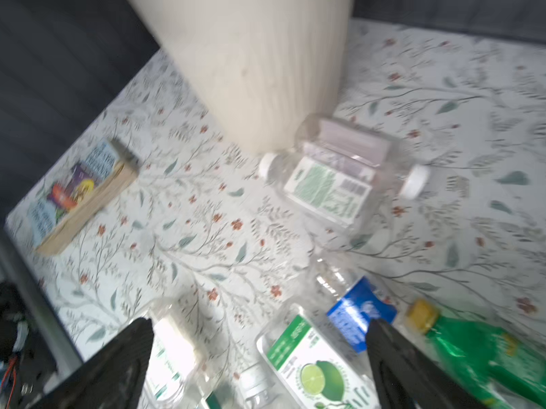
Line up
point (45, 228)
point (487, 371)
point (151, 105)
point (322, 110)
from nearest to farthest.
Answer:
point (487, 371), point (322, 110), point (45, 228), point (151, 105)

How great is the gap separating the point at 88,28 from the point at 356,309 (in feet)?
2.336

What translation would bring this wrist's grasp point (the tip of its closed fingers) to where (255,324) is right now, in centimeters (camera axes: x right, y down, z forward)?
(-1.9, 9.0, 19.1)

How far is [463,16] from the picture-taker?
380 mm

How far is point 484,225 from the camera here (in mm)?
276

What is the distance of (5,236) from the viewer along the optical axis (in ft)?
1.428

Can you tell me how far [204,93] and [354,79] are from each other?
26.1cm

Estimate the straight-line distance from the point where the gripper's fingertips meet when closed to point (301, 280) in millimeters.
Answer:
206

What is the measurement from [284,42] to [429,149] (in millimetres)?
240

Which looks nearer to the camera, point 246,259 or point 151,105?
point 246,259

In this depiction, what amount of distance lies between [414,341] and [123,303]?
378 mm

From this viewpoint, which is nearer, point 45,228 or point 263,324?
point 263,324

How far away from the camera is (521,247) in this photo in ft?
0.859

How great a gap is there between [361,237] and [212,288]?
208 millimetres

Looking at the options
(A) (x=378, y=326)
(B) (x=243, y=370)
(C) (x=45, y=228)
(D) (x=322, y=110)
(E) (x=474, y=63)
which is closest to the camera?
(A) (x=378, y=326)

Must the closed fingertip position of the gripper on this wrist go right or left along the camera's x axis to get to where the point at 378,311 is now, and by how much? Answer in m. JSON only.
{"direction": "right", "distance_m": 0.100}

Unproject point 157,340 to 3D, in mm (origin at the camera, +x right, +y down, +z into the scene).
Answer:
(-126, 137, 245)

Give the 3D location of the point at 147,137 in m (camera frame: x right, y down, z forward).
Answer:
(-0.255, -0.127, 0.449)

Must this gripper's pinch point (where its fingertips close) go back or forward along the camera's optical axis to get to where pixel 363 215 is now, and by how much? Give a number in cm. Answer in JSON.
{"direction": "forward", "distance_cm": 16.9}

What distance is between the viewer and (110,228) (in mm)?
386

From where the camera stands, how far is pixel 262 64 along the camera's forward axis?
0.725 feet

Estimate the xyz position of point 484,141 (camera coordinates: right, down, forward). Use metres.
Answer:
(0.274, -0.077, 0.310)

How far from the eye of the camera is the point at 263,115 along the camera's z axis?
275mm

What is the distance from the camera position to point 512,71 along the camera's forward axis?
336mm

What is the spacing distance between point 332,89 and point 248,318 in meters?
0.304

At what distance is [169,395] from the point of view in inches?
8.91

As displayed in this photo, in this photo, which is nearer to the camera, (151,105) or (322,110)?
(322,110)
